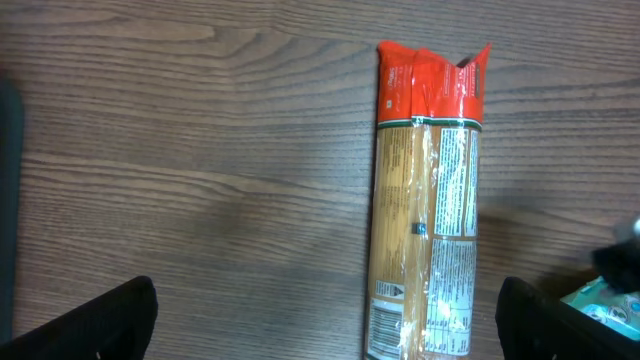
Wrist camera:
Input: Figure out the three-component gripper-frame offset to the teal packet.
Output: 20.6 centimetres to the right / 11.0 centimetres down / 9.6 centimetres forward
